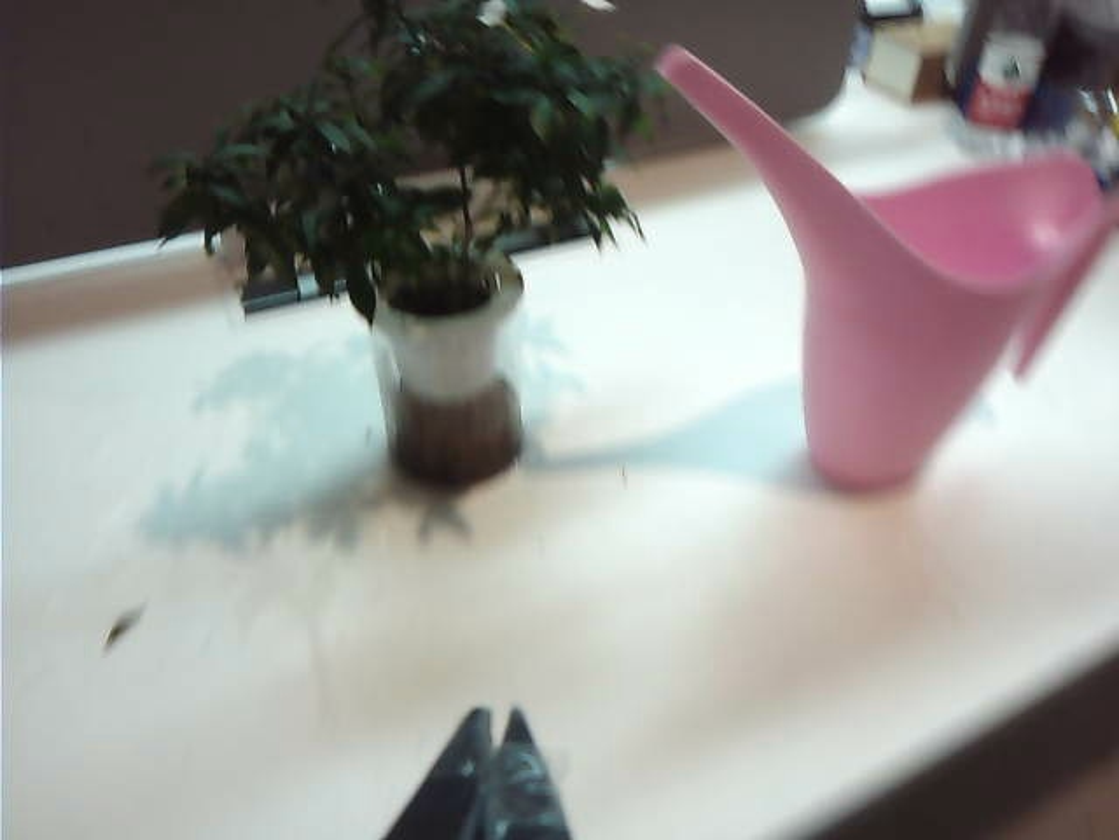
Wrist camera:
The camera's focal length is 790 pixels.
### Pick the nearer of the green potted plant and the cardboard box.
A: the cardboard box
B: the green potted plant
B

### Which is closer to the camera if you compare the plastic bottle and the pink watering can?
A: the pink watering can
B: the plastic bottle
A

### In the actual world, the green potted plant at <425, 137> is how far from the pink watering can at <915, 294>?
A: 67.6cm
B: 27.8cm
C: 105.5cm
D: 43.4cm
B

